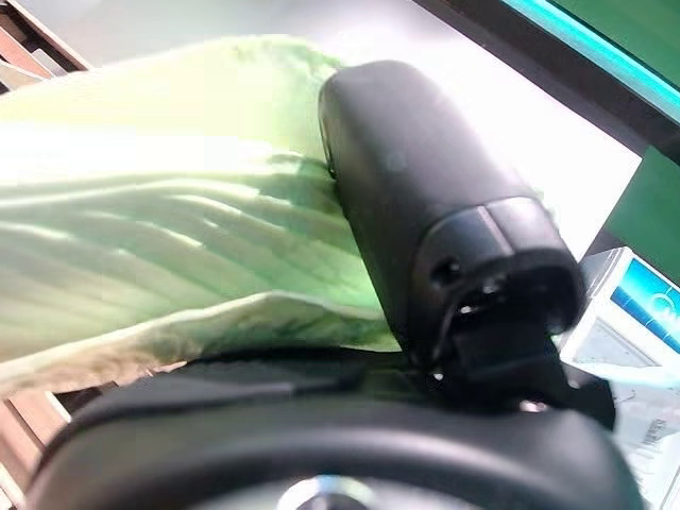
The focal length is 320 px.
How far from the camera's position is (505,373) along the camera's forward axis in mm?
49

